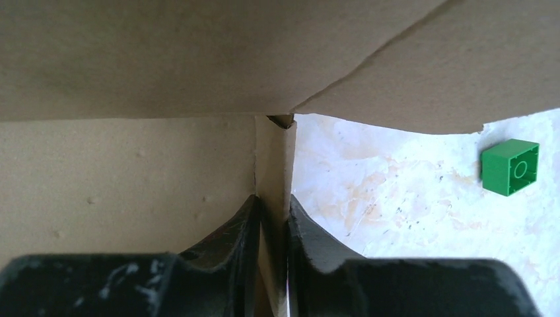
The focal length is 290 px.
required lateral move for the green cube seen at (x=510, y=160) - Right
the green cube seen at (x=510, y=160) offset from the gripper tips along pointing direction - 5 cm
